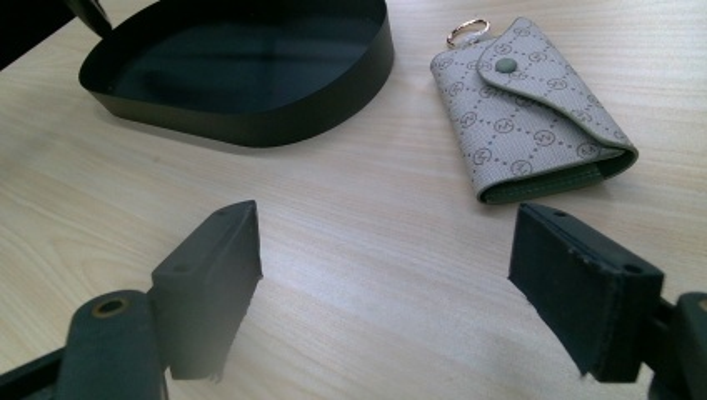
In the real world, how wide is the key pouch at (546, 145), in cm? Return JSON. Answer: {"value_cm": 6.2}
